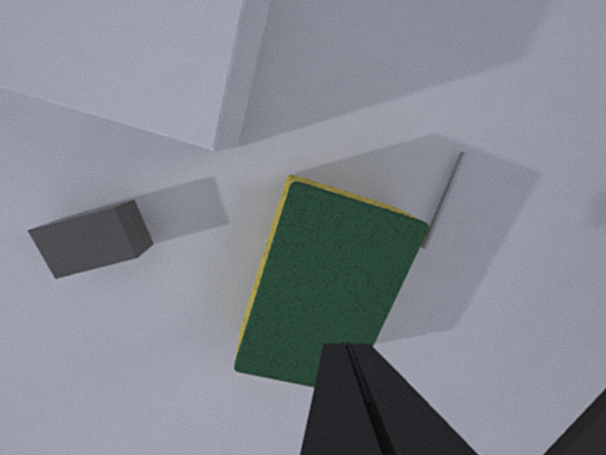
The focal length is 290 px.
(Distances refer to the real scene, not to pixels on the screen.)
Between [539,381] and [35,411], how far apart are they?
0.358m

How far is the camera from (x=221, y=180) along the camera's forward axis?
0.156 m

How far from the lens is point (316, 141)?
0.156m

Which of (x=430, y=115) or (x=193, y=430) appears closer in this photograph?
(x=430, y=115)

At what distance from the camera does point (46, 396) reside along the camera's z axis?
181 mm

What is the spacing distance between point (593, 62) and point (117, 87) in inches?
8.65

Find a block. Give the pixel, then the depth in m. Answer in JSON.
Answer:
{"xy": [92, 239], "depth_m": 0.135}

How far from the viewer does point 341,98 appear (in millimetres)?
152

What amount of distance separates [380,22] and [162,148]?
121mm

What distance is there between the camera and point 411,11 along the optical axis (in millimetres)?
145

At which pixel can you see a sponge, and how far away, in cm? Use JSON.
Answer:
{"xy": [324, 278], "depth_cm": 13.8}

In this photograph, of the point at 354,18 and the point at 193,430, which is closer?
the point at 354,18

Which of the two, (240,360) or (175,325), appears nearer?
(240,360)

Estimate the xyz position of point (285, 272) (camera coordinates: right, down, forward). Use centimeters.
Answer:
(-0.9, 2.2, 13.5)

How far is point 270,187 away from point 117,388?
0.553 ft

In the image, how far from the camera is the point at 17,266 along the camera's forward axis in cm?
15.6

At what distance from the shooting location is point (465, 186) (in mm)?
172

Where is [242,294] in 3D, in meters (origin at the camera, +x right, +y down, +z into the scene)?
(-0.037, 0.041, 0.176)

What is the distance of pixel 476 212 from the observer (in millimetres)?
177
